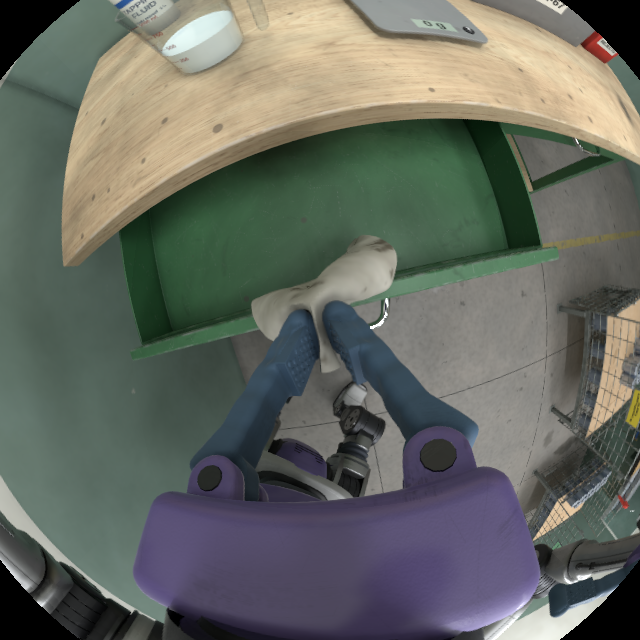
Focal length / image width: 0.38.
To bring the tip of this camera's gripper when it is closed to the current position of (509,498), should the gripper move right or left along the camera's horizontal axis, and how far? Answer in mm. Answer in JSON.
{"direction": "right", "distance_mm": 32}

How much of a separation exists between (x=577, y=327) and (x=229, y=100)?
2015 millimetres

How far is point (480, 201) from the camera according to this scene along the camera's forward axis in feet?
0.98

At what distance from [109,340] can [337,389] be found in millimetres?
1007

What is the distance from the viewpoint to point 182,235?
14.22 inches

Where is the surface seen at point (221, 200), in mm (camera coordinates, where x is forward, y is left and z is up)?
(344, 164, 199)

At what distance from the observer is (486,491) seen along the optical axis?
0.089ft

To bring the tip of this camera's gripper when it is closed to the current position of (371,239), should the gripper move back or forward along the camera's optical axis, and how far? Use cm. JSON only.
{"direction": "forward", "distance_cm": 6.4}

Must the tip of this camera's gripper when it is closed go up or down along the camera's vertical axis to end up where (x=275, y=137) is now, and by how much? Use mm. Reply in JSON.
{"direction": "up", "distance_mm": 191}

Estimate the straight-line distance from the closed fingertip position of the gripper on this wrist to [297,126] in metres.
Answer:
0.20

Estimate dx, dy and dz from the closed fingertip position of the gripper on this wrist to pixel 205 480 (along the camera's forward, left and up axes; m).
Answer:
(-0.081, 0.036, -0.044)

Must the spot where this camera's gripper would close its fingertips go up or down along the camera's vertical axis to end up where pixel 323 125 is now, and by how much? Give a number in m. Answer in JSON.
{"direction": "up", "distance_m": 0.203}

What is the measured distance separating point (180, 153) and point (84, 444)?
0.63 meters

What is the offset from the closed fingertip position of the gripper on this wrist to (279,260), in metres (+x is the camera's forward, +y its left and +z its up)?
(0.217, 0.063, 0.093)

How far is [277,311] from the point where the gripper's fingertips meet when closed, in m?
0.03

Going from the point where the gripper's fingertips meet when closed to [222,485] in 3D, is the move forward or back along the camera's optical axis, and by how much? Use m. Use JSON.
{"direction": "back", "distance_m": 0.082}

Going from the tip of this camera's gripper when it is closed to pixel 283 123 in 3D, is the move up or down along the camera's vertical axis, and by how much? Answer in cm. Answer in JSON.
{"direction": "up", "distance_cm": 19.3}

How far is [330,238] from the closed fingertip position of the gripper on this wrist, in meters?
0.24

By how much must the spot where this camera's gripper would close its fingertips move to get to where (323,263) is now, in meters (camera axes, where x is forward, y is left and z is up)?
(0.211, -0.004, 0.086)

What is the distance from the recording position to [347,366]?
11.2 cm
